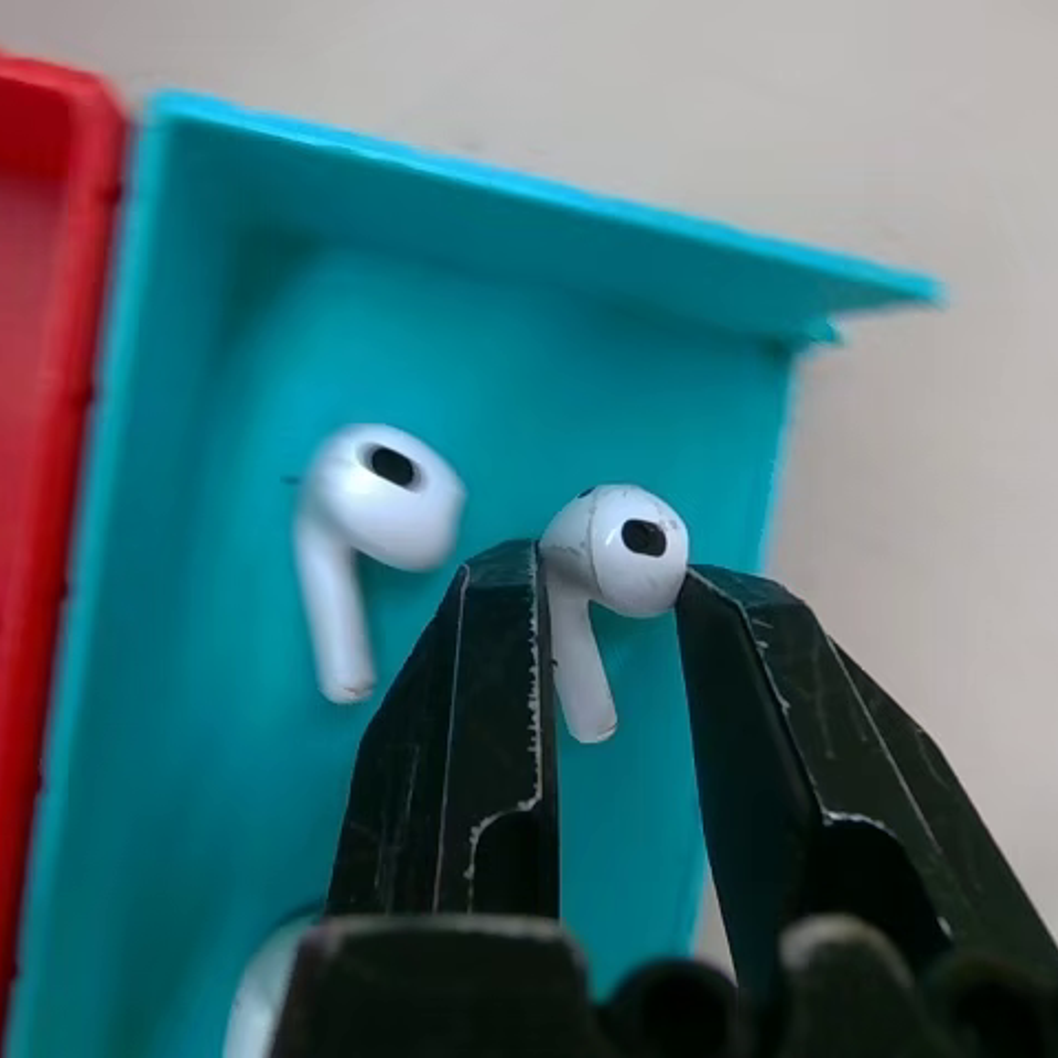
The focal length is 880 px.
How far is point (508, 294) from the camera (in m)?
0.103
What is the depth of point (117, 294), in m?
0.070
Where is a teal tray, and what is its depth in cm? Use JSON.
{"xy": [320, 276], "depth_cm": 9.5}
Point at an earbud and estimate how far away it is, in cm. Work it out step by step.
Position in the image: (382, 497)
Edges: (310, 632), (418, 440)
Span in the image = √((418 − 310)² + (632 − 440)²) = 220 px
Physical span ≈ 2.5 cm
Distance from the camera = focal length × physical span ÷ span in the image = 880 × 2.5 ÷ 220 = 10.0 cm
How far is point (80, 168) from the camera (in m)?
0.074
